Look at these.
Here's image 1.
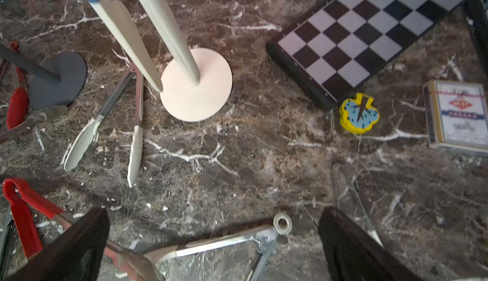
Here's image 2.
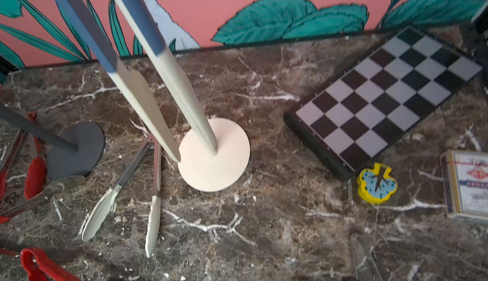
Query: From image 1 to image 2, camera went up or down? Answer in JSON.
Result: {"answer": "up"}
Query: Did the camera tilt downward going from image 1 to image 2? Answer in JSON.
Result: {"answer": "no"}
